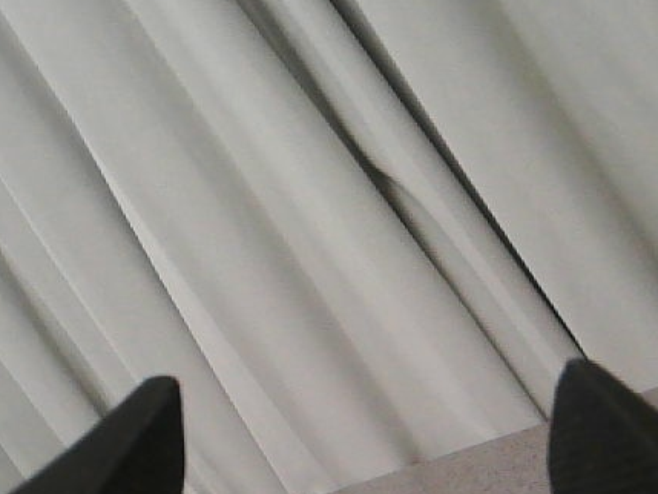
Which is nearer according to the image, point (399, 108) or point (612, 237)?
point (612, 237)

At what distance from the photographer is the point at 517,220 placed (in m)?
0.668

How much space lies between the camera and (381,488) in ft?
2.738

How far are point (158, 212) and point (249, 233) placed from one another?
4.21 inches

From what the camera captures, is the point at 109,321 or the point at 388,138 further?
the point at 109,321

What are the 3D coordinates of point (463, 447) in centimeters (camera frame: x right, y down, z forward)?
(14.3, 21.2, 79.9)

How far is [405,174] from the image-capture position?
713mm

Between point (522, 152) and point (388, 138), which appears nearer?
point (522, 152)

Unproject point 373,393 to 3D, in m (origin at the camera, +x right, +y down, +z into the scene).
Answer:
(0.051, 0.166, 0.857)

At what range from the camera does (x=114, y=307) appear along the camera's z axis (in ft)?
3.175

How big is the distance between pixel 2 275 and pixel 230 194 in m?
0.443

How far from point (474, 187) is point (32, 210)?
1.885 feet

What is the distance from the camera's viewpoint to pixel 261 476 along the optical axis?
0.966 meters

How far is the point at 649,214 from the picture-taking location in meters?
0.646

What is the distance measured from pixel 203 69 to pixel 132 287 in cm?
30.2

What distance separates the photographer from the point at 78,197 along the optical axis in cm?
95.3

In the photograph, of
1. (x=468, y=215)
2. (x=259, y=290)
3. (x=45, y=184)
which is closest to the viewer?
(x=468, y=215)

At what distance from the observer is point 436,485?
756mm

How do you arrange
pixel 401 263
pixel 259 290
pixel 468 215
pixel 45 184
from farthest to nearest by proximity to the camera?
pixel 45 184 > pixel 259 290 > pixel 401 263 > pixel 468 215

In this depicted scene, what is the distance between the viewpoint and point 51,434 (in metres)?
1.148

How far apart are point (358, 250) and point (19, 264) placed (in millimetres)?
513

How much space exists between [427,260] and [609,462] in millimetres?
664

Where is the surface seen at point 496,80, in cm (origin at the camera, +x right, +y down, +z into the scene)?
(14.5, -14.5, 64.1)
